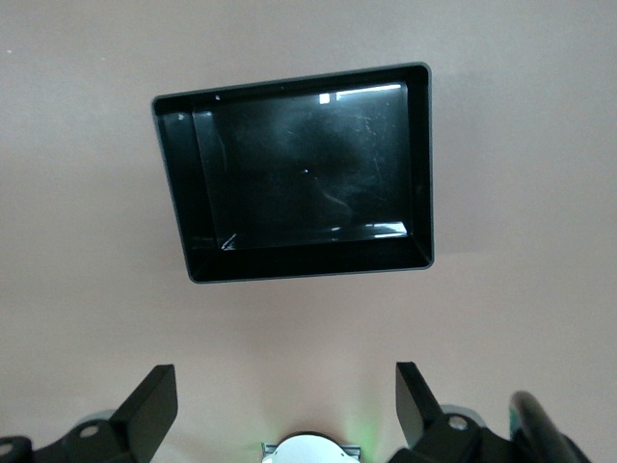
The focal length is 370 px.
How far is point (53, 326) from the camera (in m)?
0.68
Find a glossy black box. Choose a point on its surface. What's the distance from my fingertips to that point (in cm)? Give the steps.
Where the fingertips would meet: pixel (286, 368), depth ≈ 16.4 cm
Glossy black box: pixel (299, 177), depth ≈ 54.6 cm
Ahead = object depth - fingertip depth = 54.6 - 16.4 = 38.2 cm
Right of the fingertips ≈ -0.6 cm
Down from the fingertips ≈ -14.0 cm
Total distance = √(ahead² + right² + down²) = √(38.2² + (-0.6)² + (-14.0)²) = 40.7 cm
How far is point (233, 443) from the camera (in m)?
0.72
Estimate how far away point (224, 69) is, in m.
0.51
